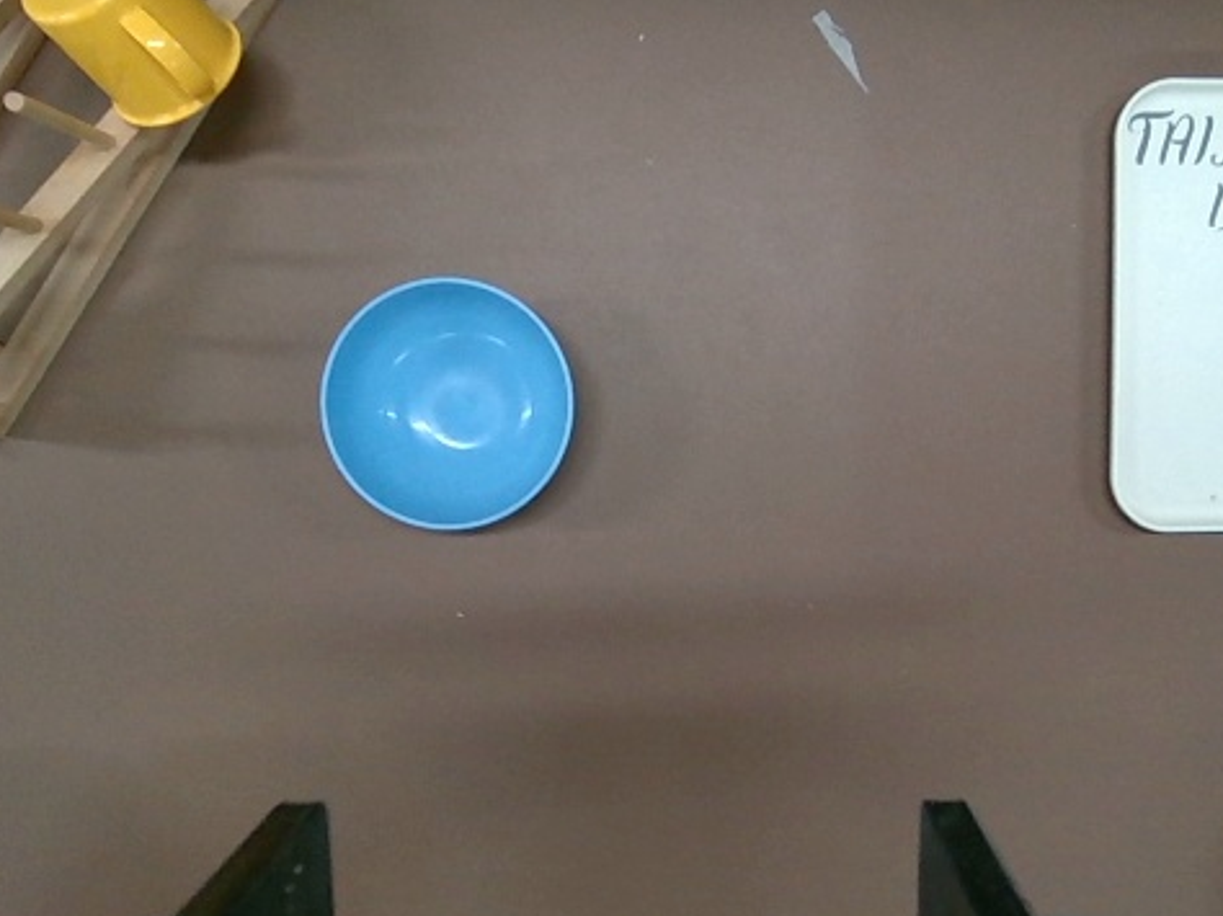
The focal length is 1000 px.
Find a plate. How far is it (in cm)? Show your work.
Location: (445, 380)
Endpoints: (323, 415), (570, 391)
Size in the image = √((570 - 323)² + (415 - 391)²) = 248 px
Actual size ≈ 13.3 cm
Depth = focal length · actual size / size in the image = 1000 · 13.3 / 248 = 53.6 cm
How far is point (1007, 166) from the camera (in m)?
0.58
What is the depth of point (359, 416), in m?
0.55
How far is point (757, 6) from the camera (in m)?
0.57
